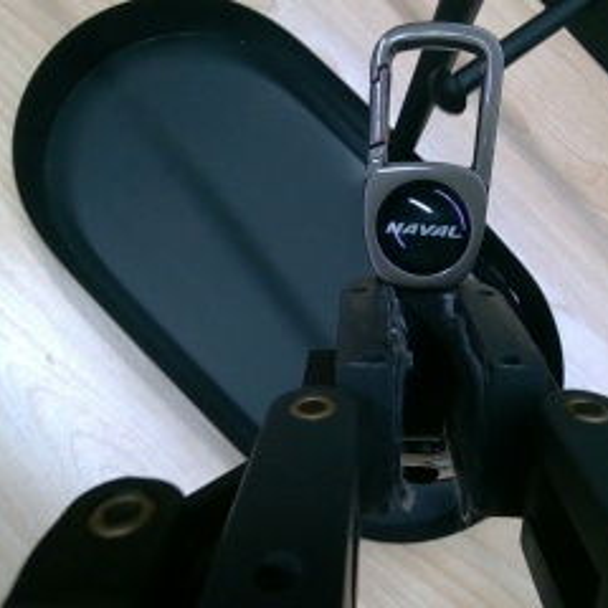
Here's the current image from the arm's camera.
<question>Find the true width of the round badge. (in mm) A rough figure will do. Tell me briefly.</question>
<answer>About 15 mm, judging by the image.</answer>
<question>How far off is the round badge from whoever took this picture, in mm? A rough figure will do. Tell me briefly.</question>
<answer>I'd say 91 mm.</answer>
